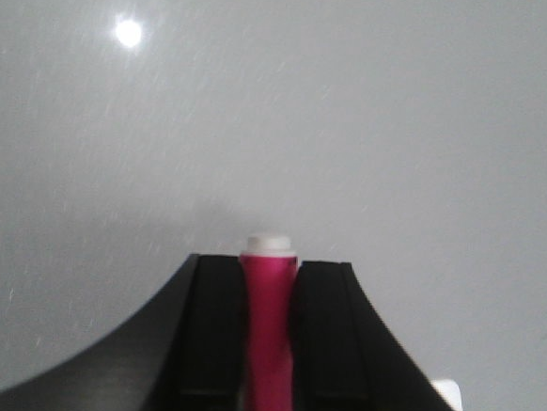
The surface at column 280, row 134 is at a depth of 150 millimetres.
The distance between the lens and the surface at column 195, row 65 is 148 millimetres.
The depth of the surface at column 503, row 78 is 163 millimetres.
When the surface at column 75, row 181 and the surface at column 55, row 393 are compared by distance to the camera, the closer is the surface at column 55, row 393.
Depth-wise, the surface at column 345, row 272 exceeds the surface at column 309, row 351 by 29 millimetres.
